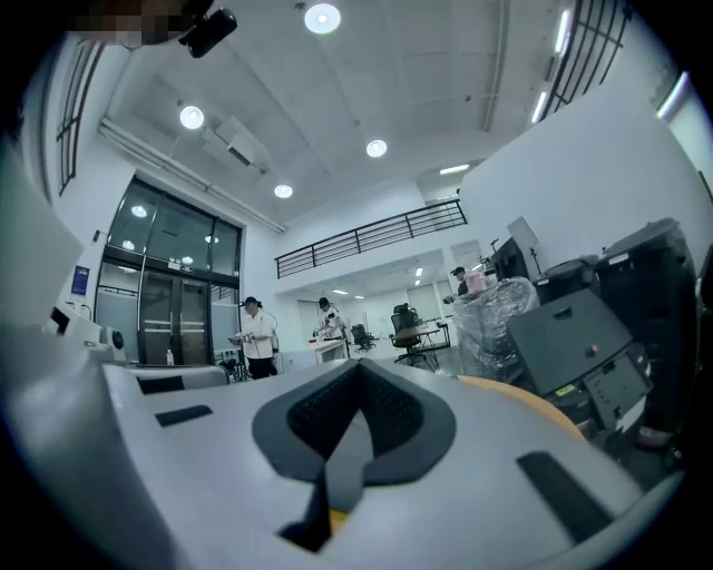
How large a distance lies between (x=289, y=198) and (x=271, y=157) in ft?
6.714

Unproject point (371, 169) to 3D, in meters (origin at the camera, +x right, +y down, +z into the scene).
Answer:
(0.404, -3.489, 4.854)

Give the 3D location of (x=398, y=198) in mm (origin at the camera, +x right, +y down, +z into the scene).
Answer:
(1185, -2392, 4718)

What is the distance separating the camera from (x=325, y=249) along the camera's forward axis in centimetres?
510.8

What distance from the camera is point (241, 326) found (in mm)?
4079

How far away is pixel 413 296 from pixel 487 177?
625.6 centimetres

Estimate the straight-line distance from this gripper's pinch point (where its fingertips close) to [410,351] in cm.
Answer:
385.2

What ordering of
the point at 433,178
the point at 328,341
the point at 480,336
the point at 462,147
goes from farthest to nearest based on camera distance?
the point at 433,178 > the point at 462,147 > the point at 328,341 > the point at 480,336

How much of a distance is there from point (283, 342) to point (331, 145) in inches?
251.09

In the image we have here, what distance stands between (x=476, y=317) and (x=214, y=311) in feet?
17.080

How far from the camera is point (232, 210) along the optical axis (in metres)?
4.118

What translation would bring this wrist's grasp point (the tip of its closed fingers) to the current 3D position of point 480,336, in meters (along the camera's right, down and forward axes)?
(0.816, 0.340, 0.831)

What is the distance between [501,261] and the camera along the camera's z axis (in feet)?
7.085

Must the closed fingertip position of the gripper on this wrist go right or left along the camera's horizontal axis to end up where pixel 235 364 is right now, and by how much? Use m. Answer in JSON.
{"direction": "left", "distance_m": 3.333}

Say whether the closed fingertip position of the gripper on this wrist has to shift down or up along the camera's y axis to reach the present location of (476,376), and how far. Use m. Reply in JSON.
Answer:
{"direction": "down", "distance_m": 0.648}

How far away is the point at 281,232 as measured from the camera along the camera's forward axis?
5912mm

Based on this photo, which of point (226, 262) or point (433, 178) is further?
point (433, 178)

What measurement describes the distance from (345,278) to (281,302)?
2.458 m

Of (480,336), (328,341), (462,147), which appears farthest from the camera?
(462,147)

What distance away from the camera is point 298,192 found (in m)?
5.468

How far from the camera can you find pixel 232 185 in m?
3.933

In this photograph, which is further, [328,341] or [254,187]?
[254,187]

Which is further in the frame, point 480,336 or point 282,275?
point 282,275

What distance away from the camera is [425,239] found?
4.054m

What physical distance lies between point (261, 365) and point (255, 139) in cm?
465.9

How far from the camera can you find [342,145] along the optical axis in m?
4.291

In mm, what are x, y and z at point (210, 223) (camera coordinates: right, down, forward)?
(-4293, -1576, 3763)
